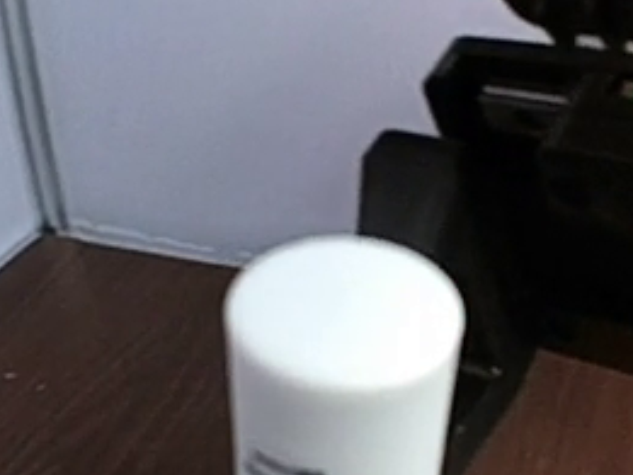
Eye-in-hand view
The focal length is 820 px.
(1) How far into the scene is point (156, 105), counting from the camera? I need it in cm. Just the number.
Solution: 81.3
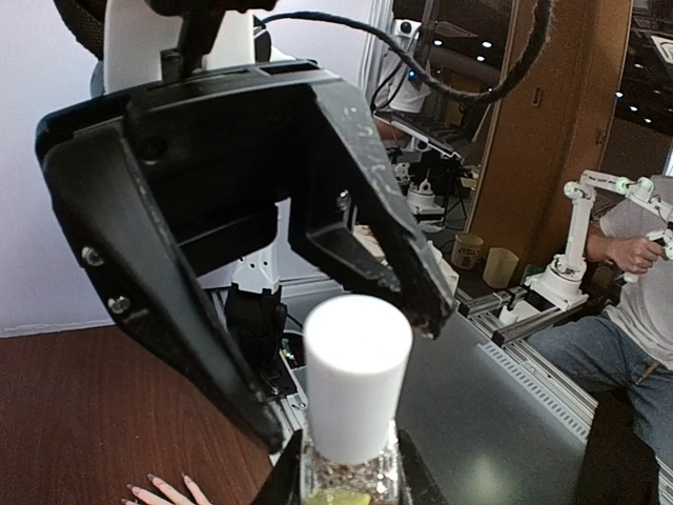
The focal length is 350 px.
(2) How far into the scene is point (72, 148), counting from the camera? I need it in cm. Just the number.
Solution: 6.3
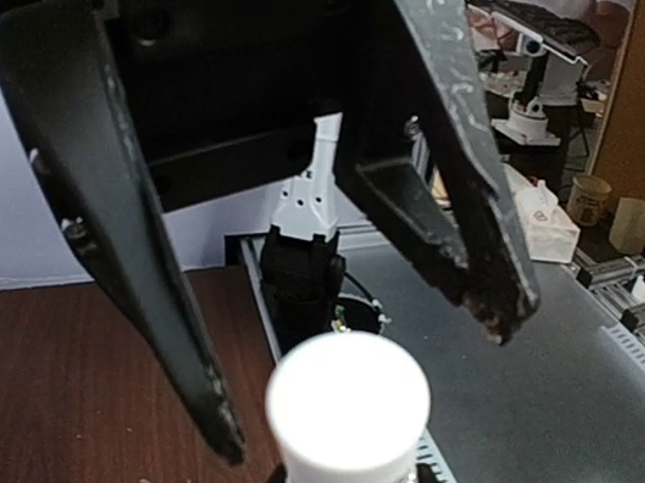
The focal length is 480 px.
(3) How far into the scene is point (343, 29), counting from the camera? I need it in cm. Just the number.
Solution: 10.7
